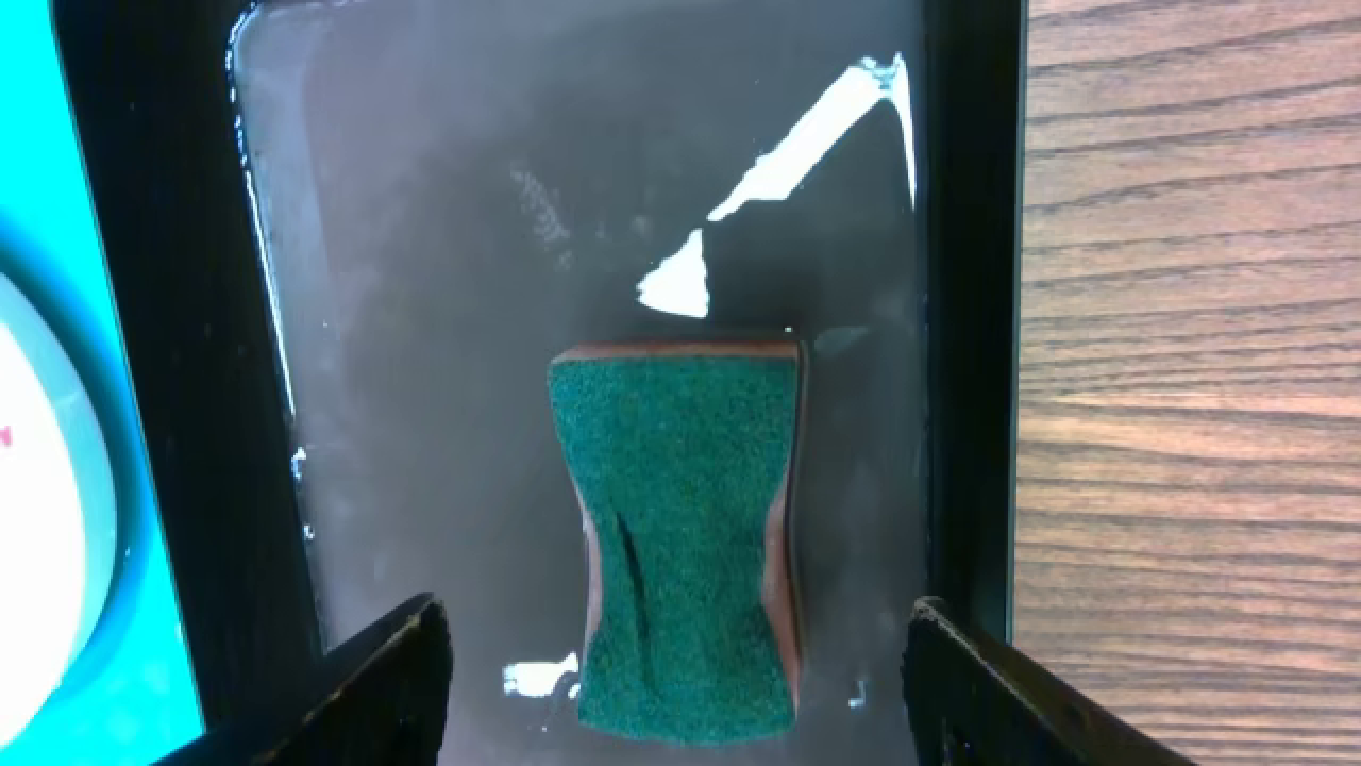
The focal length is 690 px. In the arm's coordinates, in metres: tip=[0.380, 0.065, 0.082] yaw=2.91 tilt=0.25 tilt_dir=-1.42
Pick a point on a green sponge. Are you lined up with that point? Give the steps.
Green sponge: at (673, 413)
Going straight down, the gripper lands at: (700, 490)
Offset right in the image ≈ -0.006 m
Offset up in the image ≈ 0.016 m
Image right, in the arm's axes = (cos(yaw), sin(yaw)) = (cos(2.91), sin(2.91)) = (-0.973, 0.230)
Image up, in the arm's axes = (-sin(yaw), cos(yaw)) = (-0.230, -0.973)
Move = offset right · image right + offset up · image up = -0.006 · (-0.973, 0.230) + 0.016 · (-0.230, -0.973) = (0.002, -0.017) m
Goal = tip + move = (0.380, 0.065) + (0.002, -0.017) = (0.382, 0.048) m
Length of the move = √(0.002² + (-0.017)²) = 0.017 m
Lined up (within 0.02 m)? 0.017 < 0.02, so yes
